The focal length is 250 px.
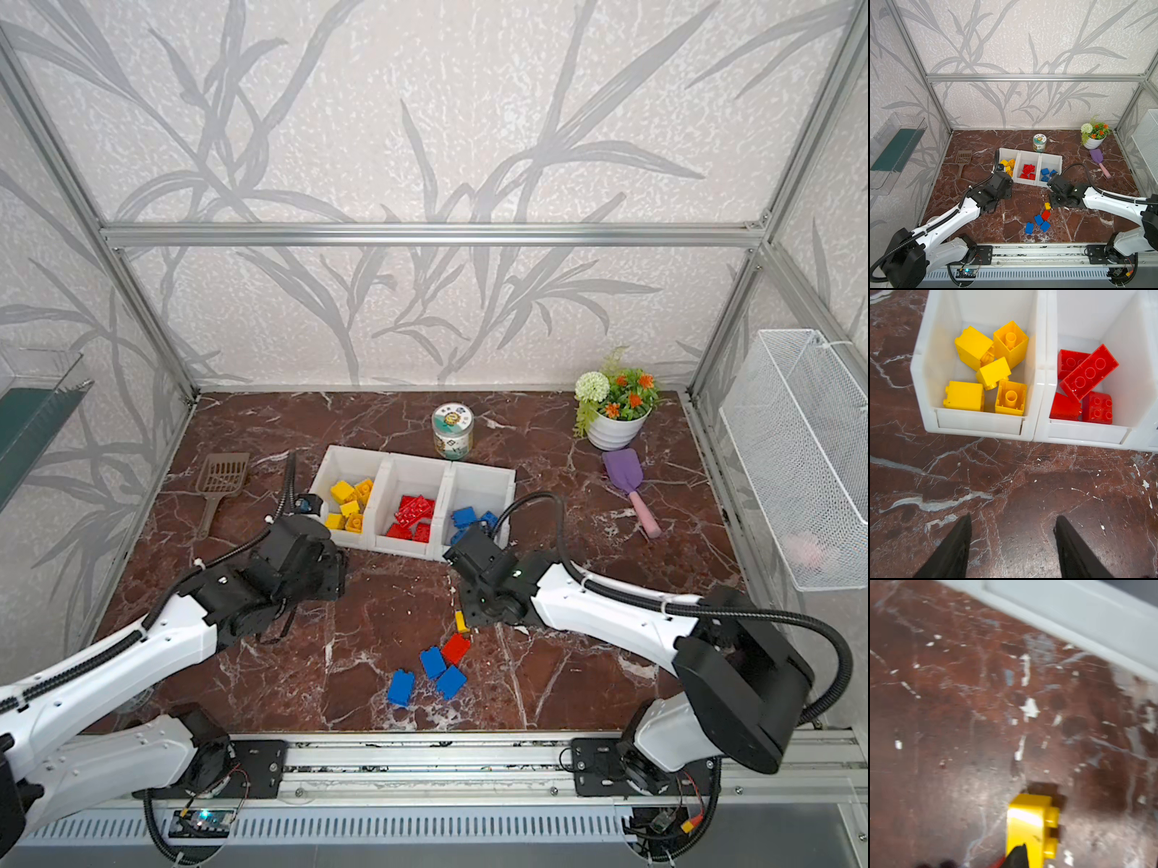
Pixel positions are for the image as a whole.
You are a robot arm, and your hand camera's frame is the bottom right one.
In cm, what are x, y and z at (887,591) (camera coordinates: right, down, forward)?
(-6.9, -7.2, 17.1)

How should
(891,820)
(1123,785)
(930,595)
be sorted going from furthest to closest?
(891,820) > (930,595) > (1123,785)

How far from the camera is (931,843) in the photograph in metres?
0.176

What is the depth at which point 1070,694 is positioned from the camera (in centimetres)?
13.6

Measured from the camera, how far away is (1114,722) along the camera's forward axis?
128mm

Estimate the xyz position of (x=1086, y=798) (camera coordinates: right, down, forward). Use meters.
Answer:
(0.040, 0.039, 0.137)

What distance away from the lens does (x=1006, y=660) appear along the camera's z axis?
0.484 ft

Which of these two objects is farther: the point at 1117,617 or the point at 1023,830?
the point at 1023,830

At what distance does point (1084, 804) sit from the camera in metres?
0.138

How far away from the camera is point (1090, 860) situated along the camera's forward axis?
140 millimetres

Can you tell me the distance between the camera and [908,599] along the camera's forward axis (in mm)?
166

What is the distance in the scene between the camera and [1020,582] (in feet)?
0.324

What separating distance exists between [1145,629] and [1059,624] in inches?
1.36

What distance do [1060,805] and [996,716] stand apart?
5.9cm

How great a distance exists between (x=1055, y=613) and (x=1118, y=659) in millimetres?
30

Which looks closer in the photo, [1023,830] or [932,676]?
[1023,830]

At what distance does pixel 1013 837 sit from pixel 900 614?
0.437 ft

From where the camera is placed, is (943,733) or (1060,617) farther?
(943,733)

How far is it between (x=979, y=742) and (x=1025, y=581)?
8.9 centimetres

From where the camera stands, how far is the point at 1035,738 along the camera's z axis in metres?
0.145

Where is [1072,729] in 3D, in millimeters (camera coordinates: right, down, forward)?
(32, 3, 137)

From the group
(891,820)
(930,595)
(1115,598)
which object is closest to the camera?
(1115,598)

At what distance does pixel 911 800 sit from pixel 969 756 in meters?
0.046
